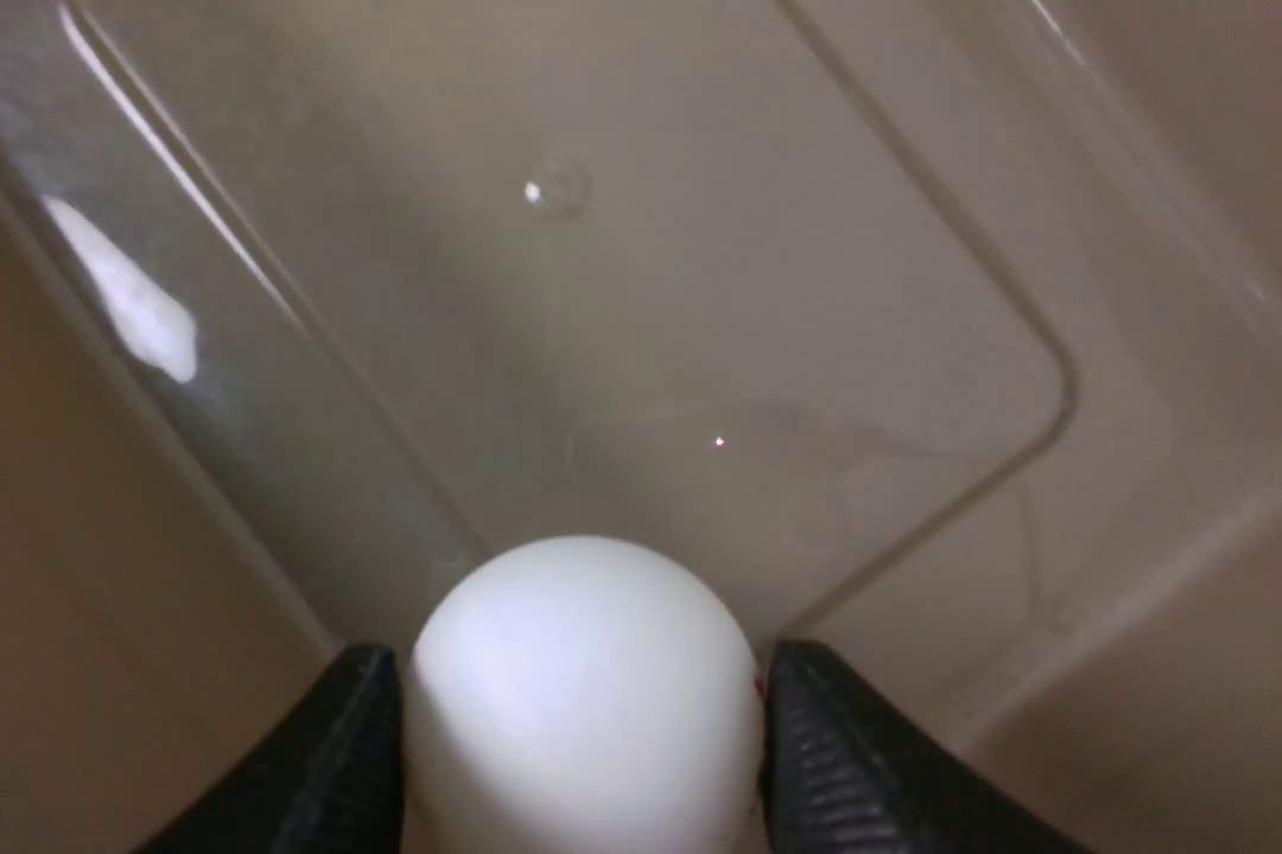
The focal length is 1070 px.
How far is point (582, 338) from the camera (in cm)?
18.4
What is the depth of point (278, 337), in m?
0.186
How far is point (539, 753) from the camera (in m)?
0.101
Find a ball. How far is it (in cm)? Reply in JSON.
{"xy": [583, 701], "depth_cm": 10.2}
